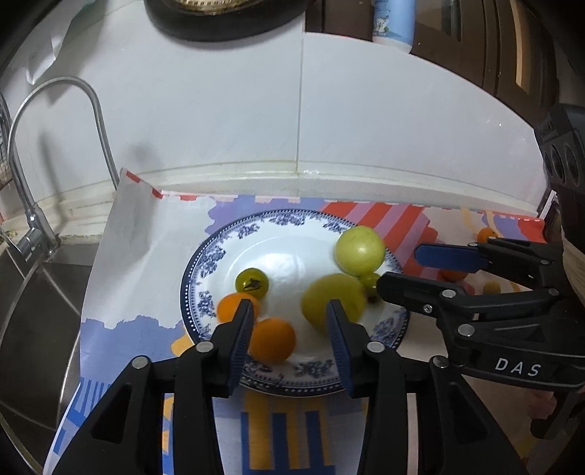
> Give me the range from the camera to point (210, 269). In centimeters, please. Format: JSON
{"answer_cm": 21.1}
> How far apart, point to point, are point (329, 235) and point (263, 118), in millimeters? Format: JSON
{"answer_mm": 171}
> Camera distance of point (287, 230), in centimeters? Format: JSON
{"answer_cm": 26.5}
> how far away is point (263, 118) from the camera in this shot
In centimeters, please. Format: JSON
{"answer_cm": 25.0}
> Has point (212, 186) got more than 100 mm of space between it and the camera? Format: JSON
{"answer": true}
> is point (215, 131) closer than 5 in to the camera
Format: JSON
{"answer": false}
